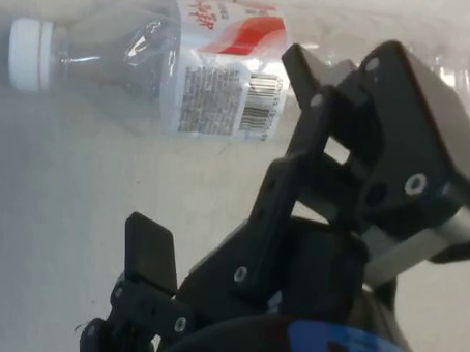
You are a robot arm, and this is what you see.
the white cap width, estimated	0.7 inches
the bottle z-depth	10.5 inches
longest extent of the white cap	1.2 inches
the bottle at <182, 65> ↔ the white cap at <31, 36> distance	2.7 inches
